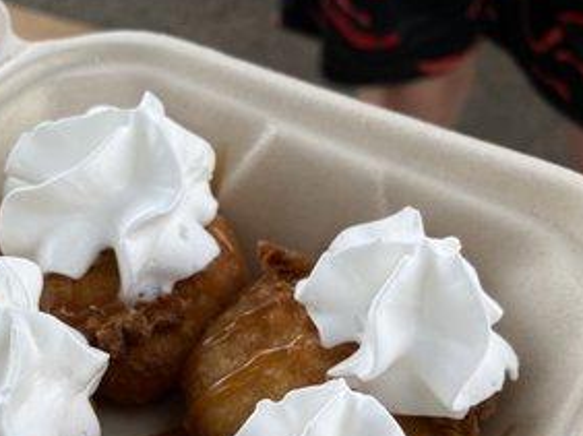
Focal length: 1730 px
(1) What's the depth of the dessert with whipped cream at [362, 339] in this frame, in meters?
Solution: 0.344
(2) So how far away from us is the fried dough ball at [290, 362] in this picture, in meters?
Solution: 0.348
(3) Any idea how far the fried dough ball at [290, 362] is from the dessert with whipped cream at [362, 339], in meters?
Solution: 0.015
